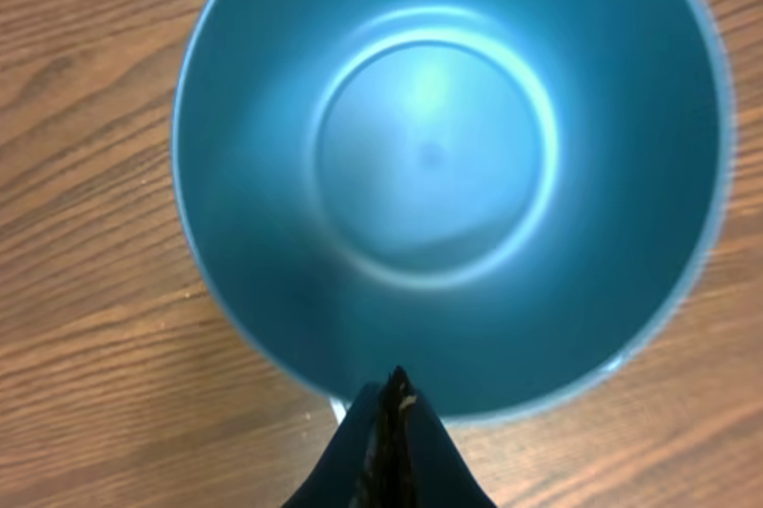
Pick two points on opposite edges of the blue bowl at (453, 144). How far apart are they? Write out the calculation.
True size ≈ 17.3 cm
Edges: (176, 186), (726, 186)
Apparent size = 726 - 176 = 550 px
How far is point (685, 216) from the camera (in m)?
0.170
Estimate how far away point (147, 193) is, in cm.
23.9
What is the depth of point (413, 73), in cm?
22.1
